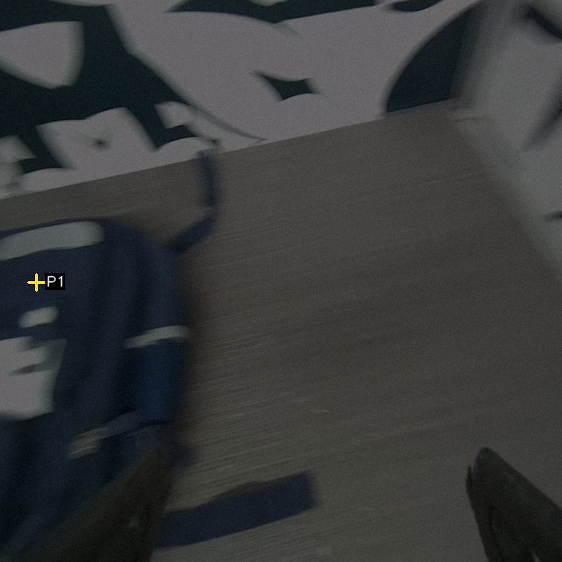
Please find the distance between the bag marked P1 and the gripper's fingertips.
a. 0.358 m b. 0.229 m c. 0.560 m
a
